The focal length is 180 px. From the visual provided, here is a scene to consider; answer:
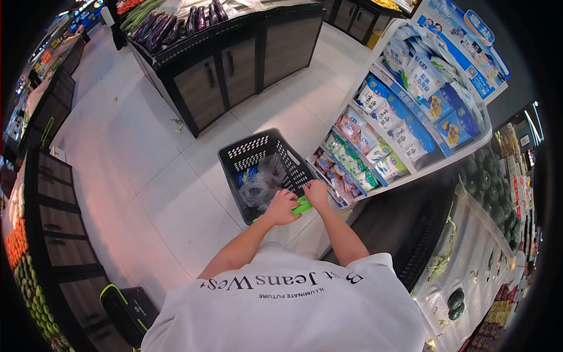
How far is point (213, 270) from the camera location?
0.319 m

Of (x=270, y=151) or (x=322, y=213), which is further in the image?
(x=270, y=151)

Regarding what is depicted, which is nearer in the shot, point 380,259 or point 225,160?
point 380,259

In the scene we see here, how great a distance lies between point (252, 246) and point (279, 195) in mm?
200

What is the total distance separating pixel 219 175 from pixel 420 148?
138.4 centimetres

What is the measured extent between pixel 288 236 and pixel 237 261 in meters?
1.074

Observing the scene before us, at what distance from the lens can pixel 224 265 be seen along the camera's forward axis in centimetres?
33.3

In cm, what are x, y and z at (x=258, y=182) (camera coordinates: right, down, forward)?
(-9.3, -2.0, 117.9)

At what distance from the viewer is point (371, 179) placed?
102.6 cm

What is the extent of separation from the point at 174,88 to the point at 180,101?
0.131m

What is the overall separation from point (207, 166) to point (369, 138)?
119.8 cm

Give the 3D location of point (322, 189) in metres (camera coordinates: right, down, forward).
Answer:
(0.155, 0.011, 0.542)

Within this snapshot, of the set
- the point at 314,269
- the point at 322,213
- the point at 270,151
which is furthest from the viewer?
the point at 270,151

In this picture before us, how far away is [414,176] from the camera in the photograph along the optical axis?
651 millimetres

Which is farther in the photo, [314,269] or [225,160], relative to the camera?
[225,160]

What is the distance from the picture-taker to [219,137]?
4.947 ft

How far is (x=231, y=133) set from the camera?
1.532 metres

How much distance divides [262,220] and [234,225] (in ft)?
3.127

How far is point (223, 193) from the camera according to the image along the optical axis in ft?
4.594

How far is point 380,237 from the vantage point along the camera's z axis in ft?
2.955

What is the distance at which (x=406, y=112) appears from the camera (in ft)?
1.777

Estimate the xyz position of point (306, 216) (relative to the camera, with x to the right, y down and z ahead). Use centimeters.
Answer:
(26.9, 24.7, 140.2)

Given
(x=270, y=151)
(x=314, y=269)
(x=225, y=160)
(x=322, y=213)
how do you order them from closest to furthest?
(x=314, y=269)
(x=322, y=213)
(x=225, y=160)
(x=270, y=151)
